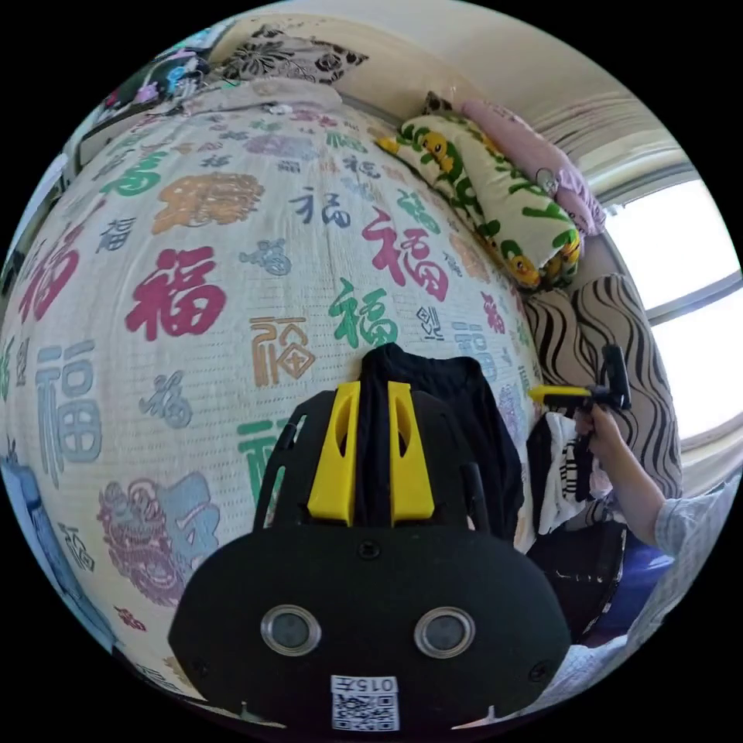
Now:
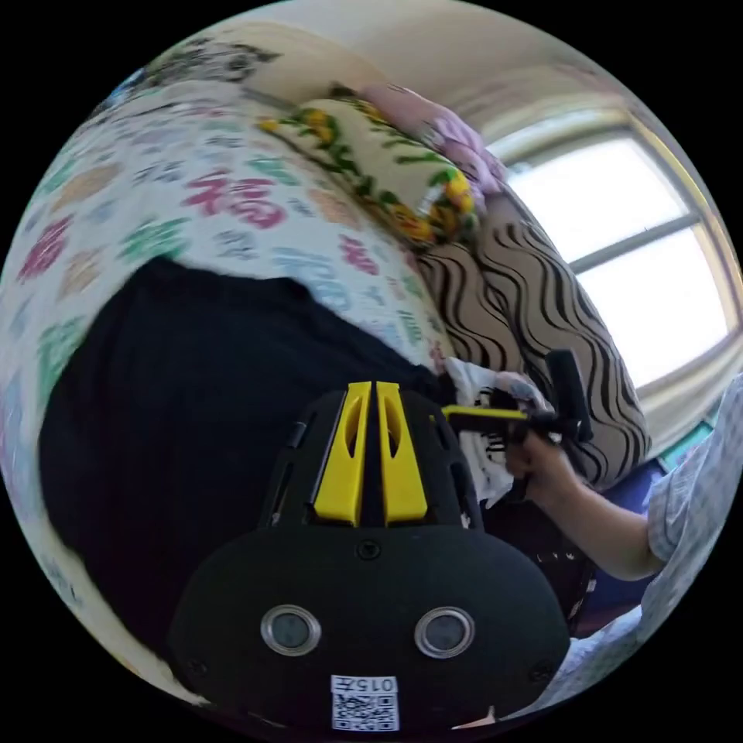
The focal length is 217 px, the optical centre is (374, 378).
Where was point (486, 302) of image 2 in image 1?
[580, 354]
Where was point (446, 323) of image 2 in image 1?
[544, 369]
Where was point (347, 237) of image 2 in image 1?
[484, 294]
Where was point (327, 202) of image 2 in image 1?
[463, 250]
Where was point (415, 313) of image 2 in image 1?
[525, 365]
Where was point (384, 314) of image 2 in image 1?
[511, 375]
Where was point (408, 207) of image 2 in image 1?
[529, 260]
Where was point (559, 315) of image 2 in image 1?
[636, 376]
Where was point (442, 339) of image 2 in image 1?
[540, 385]
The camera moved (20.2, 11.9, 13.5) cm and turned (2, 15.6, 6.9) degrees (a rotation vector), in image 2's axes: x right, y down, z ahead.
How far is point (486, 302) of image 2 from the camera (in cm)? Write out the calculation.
Same point in image 1: (580, 354)
Lens distortion: too large to triangulate
Depth by eye ≈ 70.8 cm
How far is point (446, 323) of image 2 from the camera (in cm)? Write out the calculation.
Same point in image 1: (544, 369)
Lens distortion: too large to triangulate
Depth by eye ≈ 76.7 cm
